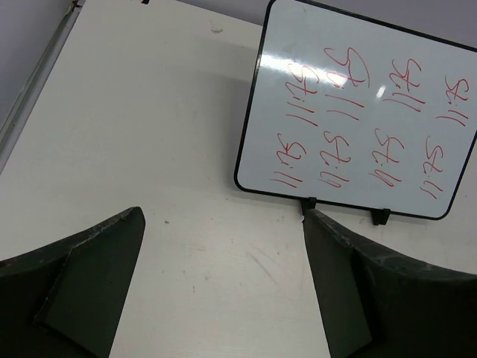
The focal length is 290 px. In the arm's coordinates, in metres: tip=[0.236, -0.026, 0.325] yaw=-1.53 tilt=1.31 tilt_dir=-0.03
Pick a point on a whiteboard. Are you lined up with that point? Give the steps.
Whiteboard: pixel (361, 121)
Where the gripper would land if lowered vertically: (175, 277)
Gap right in the image ≈ 0.273 m
Gap up in the image ≈ 0.239 m
Image right, in the arm's axes = (cos(yaw), sin(yaw)) = (cos(-1.53), sin(-1.53)) = (0.041, -0.999)
Image up, in the arm's axes = (-sin(yaw), cos(yaw)) = (0.999, 0.041)
Move = gap right × image right + gap up × image up = 0.273 × (0.041, -0.999) + 0.239 × (0.999, 0.041) = (0.250, -0.263) m
New position = tip + move = (0.236, -0.026) + (0.250, -0.263) = (0.486, -0.289) m
Length of the move = √(0.250² + (-0.263)²) = 0.363 m
Lined up (within 0.02 m)? 0.363 ≥ 0.02, so no
